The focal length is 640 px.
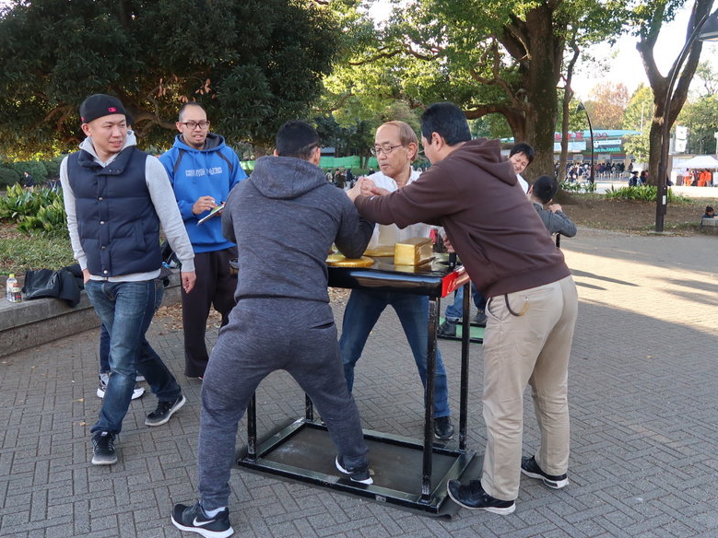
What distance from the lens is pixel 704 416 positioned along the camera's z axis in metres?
4.31

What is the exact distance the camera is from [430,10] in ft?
49.4

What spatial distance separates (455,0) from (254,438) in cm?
1357

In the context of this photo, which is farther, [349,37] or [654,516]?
[349,37]

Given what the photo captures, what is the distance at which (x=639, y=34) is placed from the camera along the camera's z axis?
16.8 meters

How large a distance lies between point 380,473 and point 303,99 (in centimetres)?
661

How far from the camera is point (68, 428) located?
13.4 ft

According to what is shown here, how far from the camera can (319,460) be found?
12.0 feet

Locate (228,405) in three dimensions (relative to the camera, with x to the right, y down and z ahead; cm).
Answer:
(-57, 60, 281)

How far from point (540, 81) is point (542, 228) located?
1643 centimetres

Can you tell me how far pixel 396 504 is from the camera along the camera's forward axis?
316cm

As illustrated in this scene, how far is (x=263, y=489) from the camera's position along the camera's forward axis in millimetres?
3344

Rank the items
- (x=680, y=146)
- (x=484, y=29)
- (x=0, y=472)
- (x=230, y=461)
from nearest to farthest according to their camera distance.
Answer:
(x=230, y=461), (x=0, y=472), (x=484, y=29), (x=680, y=146)

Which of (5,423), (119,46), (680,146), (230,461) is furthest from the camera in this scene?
(680,146)

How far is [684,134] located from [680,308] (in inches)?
2219

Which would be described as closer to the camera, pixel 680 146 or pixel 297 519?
pixel 297 519

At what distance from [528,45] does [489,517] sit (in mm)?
17711

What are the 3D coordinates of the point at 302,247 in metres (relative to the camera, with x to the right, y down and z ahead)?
(-0.24, -0.09, 2.71)

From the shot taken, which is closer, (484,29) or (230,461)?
(230,461)

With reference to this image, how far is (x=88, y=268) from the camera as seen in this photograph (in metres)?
3.60

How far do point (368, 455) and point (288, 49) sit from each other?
654cm

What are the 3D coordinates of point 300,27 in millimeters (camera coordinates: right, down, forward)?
(-821, -3378, 8920)

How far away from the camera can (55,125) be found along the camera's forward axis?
369 inches
